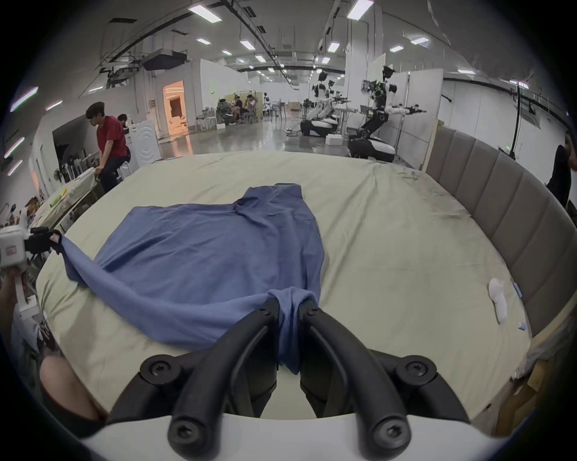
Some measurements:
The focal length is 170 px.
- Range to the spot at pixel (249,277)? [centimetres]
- 28.9 cm.
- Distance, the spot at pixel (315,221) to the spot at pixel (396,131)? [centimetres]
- 353.3 cm.
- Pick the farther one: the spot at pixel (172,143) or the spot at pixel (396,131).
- The spot at pixel (172,143).
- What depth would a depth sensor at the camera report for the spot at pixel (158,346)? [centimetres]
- 15.5 cm.
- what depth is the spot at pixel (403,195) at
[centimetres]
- 55.7 cm.
